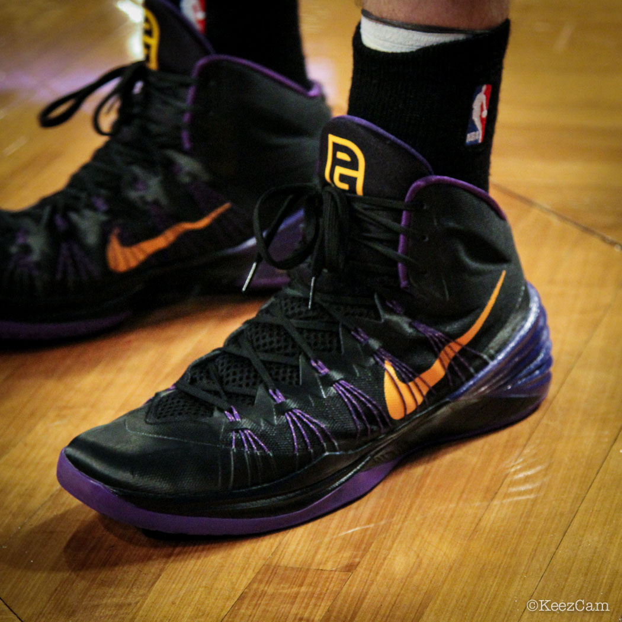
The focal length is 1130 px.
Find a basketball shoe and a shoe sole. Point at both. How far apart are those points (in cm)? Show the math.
Basketball shoe: at (334, 359), depth ~ 73.3 cm
Shoe sole: at (414, 435), depth ~ 76.2 cm
Gap across the image ~ 7.6 cm
Depth gap = 76.2 - 73.3 = 2.9 cm
Total distance = sqrt(gap across the image**2 + depth gap**2) = sqrt(7.6**2 + 2.9**2) = 8.1 cm
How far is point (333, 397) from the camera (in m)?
0.727
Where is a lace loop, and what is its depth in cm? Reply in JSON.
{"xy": [87, 90], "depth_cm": 93.2}
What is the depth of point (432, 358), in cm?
74.4
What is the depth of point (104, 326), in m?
0.908
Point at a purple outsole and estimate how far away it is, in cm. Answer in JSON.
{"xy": [203, 522], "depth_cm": 70.9}
